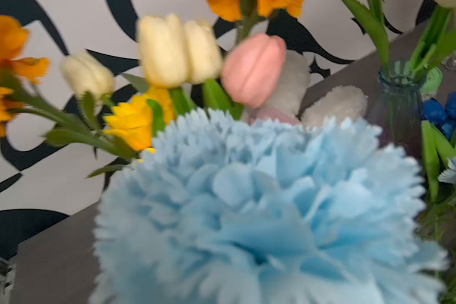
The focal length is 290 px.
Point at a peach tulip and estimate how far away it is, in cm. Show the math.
Position in the image: (252, 65)
Endpoints: (225, 58), (279, 77)
Apparent size = √((279 − 225)² + (77 − 58)²) = 57 px
Physical size ≈ 3.5 cm
Depth = focal length × physical size / apparent size = 290 × 3.5 / 57 = 17.8 cm
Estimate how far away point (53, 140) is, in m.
0.196
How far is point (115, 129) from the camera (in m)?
0.219
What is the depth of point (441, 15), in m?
0.274
